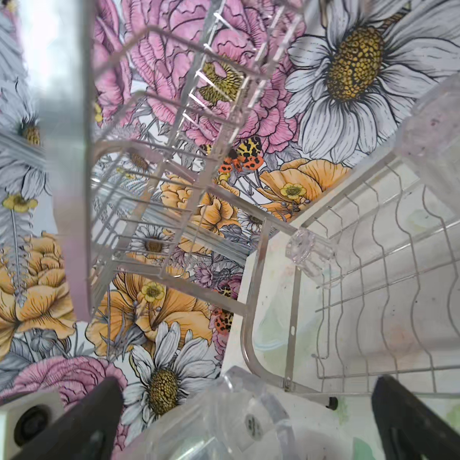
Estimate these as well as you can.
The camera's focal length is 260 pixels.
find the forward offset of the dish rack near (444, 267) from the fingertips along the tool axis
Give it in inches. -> 7.2 in
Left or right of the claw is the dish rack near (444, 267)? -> right
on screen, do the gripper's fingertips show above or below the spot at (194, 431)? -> above
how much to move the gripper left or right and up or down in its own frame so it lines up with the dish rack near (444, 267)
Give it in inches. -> right by 8.9 in / down by 2.5 in
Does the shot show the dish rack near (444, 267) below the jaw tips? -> no
